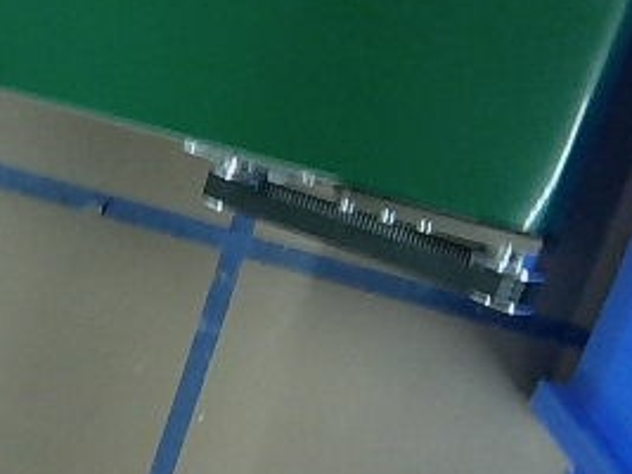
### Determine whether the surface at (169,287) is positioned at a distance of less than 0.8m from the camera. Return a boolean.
true

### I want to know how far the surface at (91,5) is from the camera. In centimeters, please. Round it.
34cm

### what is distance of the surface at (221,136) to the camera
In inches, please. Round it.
14in

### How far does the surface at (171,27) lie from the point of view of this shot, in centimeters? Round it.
35cm

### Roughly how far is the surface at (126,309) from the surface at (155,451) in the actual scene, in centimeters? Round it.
7cm

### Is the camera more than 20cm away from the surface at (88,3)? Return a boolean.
true

